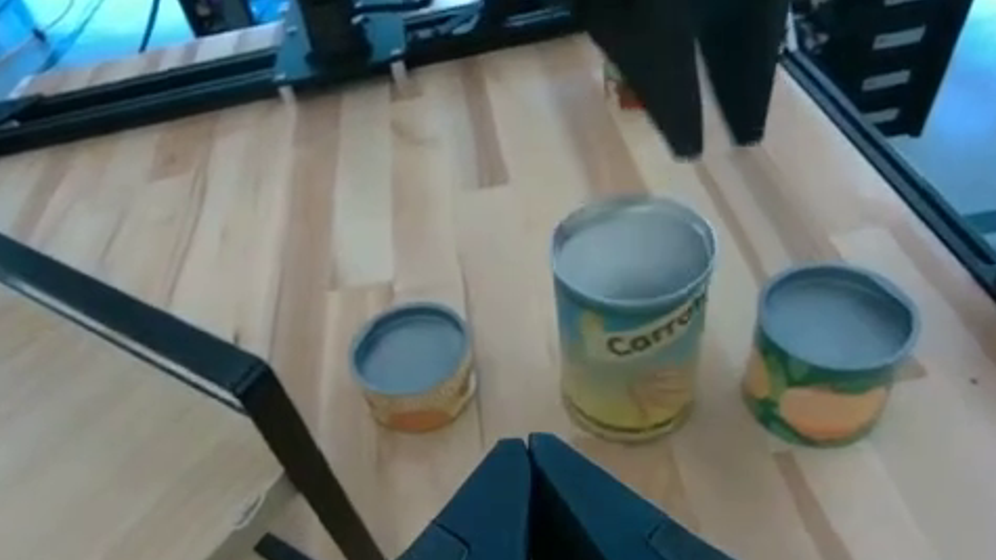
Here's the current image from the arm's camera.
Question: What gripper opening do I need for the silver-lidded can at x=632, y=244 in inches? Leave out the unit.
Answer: 2.3

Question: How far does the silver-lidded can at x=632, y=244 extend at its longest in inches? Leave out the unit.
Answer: 4.4

